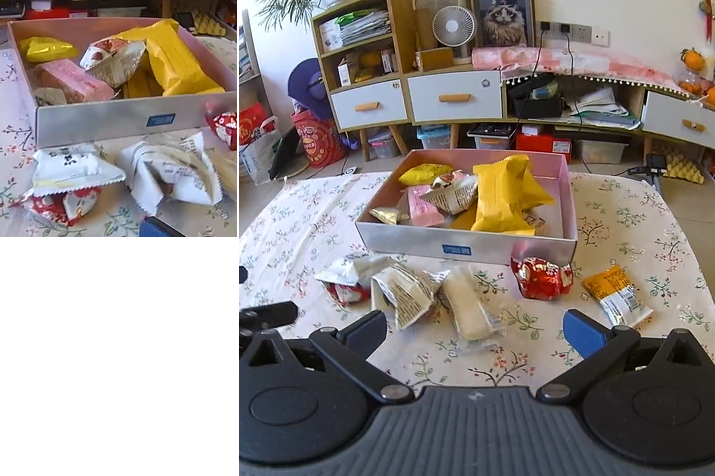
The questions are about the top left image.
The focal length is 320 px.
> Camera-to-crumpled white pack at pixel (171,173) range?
About 9.2 inches from the camera.
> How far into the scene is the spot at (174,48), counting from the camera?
Somewhere near 13.6 inches.
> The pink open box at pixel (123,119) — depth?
12.0 inches or so.
